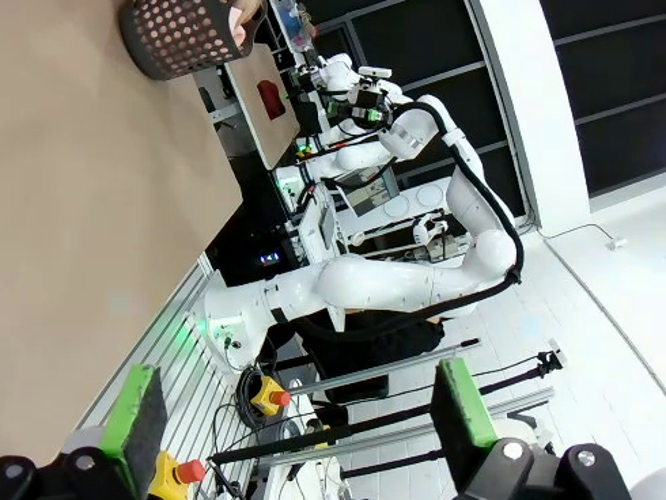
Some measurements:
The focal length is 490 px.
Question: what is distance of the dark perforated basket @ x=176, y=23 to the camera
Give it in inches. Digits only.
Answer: 31

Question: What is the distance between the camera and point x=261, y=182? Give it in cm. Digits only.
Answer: 211

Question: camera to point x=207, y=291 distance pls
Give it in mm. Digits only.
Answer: 1166

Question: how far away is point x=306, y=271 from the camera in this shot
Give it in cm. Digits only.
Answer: 113

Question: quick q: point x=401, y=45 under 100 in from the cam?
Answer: No

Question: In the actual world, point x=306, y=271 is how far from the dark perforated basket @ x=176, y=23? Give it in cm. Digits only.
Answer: 61

